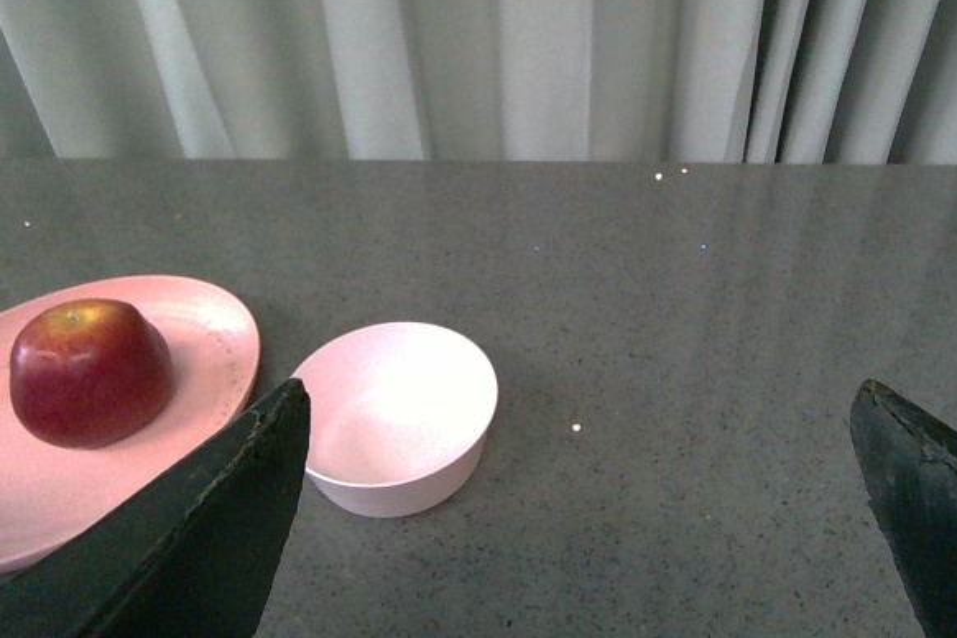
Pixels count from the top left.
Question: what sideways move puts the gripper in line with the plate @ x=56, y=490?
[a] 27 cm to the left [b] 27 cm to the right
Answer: a

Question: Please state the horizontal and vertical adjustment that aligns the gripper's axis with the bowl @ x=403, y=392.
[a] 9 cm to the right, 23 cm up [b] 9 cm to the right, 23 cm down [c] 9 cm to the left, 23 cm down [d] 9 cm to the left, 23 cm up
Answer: c

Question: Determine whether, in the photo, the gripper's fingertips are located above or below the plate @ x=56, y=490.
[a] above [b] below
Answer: a

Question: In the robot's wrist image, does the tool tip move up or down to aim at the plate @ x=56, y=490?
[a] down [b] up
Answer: a

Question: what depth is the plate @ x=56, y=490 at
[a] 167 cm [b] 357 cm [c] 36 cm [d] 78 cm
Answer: c

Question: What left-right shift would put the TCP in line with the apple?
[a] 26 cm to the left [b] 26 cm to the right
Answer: a

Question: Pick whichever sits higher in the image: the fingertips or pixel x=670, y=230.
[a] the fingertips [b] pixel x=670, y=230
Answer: b

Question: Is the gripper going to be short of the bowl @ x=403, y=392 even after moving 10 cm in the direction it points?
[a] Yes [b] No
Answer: a

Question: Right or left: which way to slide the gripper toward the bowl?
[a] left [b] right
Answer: a

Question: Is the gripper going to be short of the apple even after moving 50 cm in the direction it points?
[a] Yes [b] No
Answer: b

